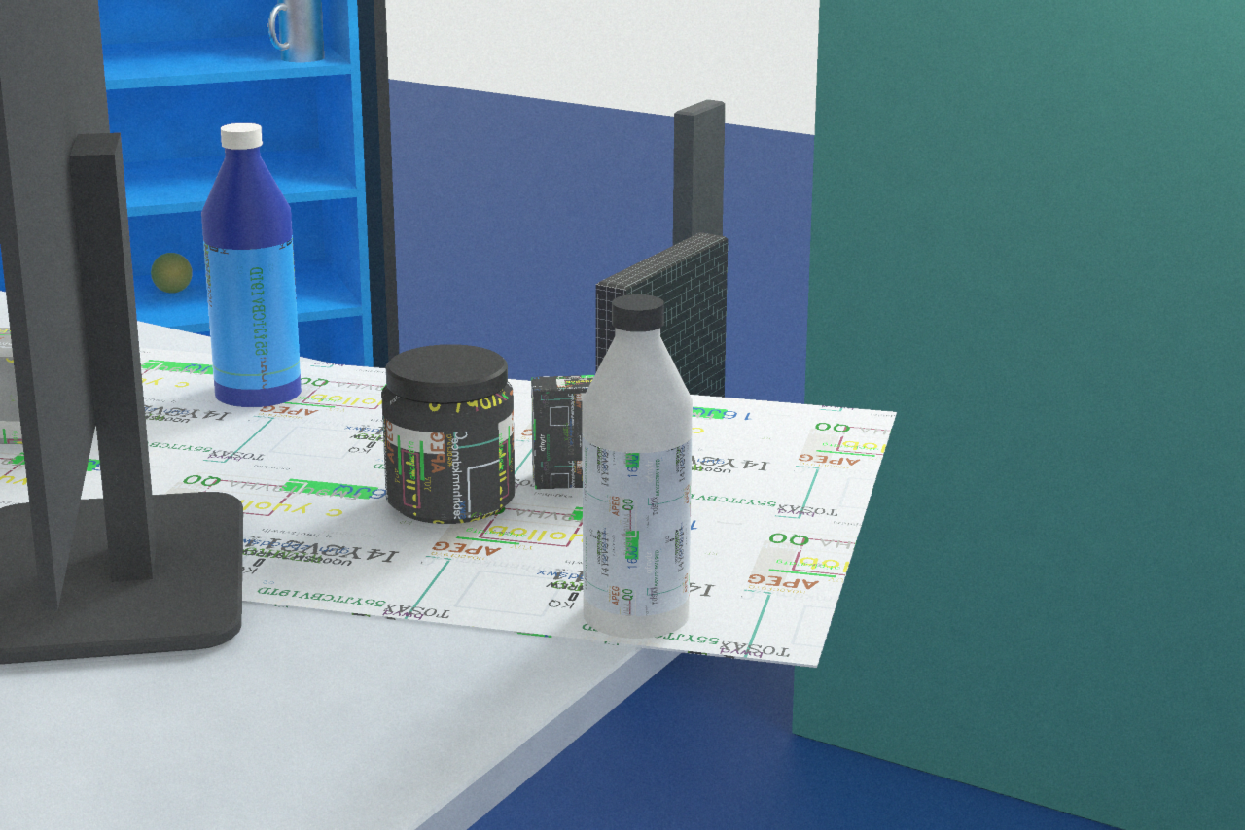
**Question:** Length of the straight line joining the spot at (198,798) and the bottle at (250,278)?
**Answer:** around 0.58m

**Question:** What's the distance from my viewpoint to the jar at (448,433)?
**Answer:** around 1.33m

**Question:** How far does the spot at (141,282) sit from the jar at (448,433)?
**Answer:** around 2.19m

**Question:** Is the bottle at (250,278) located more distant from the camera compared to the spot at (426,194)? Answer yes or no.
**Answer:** no

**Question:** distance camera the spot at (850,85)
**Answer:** around 2.45m

